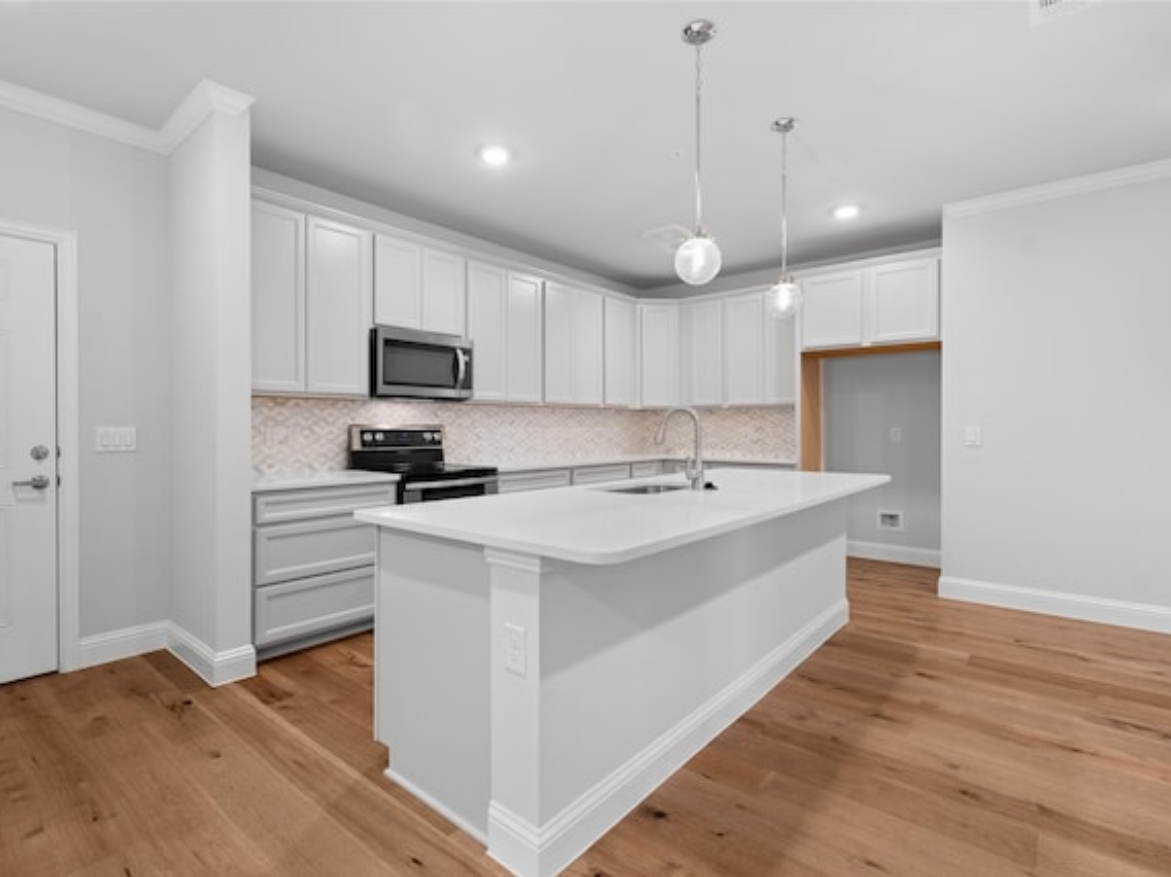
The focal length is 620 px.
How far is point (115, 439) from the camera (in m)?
3.035
